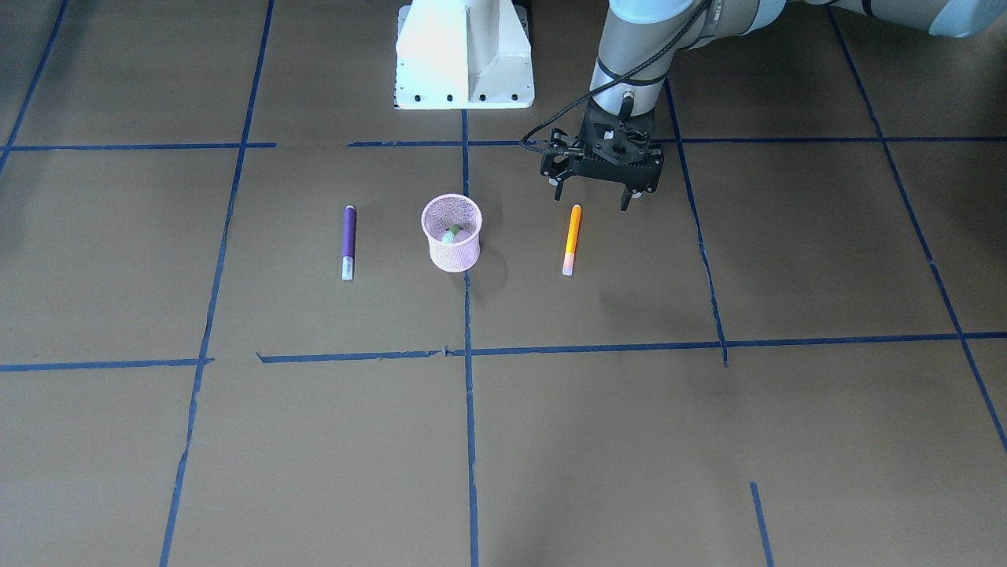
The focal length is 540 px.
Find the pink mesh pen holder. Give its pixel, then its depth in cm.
(452, 222), 90.1 cm
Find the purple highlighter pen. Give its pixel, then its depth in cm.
(349, 232), 90.1 cm
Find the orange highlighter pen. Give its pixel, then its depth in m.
(575, 224), 0.927 m
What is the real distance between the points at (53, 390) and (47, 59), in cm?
65.8
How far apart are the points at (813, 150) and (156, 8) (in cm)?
132.2
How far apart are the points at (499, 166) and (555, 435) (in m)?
0.480
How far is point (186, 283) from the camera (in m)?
0.858
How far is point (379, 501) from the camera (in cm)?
74.7
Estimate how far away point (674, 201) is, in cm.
96.6
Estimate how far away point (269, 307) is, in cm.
84.8
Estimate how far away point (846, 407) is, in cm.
82.3
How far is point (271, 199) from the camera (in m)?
0.929
